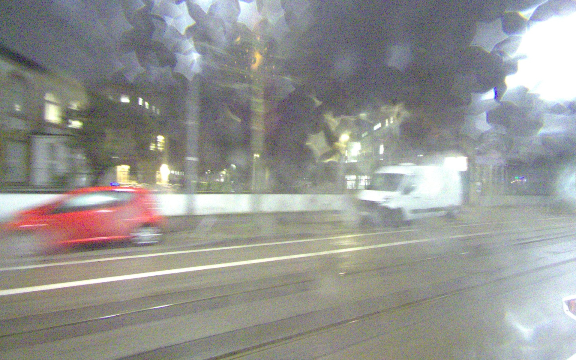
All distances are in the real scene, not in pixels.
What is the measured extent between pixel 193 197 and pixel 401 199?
8495 millimetres

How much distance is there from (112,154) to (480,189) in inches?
1017

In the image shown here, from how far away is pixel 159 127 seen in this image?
56.9 ft

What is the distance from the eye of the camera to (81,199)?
6764mm

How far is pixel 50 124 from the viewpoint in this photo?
18.9 meters

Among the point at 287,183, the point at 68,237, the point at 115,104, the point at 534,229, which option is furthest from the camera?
the point at 115,104

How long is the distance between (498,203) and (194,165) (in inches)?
992

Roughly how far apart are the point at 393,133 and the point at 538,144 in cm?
2490

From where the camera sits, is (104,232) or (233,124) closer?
(104,232)

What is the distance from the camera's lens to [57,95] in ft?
64.9

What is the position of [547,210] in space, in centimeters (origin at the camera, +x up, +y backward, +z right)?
(-187, -2061, 1796)

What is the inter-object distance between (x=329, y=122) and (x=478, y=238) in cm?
1492

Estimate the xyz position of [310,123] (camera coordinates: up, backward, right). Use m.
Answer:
(5.03, -26.43, 1.81)

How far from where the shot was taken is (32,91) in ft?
57.5

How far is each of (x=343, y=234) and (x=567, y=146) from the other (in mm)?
30040

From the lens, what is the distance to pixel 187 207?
1213cm

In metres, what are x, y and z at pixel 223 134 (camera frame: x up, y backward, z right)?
(3.71, -23.93, -5.36)

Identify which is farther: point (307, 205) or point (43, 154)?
point (43, 154)

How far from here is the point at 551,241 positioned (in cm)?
835

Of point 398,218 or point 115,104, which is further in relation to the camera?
point 115,104

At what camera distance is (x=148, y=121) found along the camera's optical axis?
16.8m

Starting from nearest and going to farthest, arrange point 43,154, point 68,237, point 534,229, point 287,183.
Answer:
point 68,237
point 534,229
point 287,183
point 43,154

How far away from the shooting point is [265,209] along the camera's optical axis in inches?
556
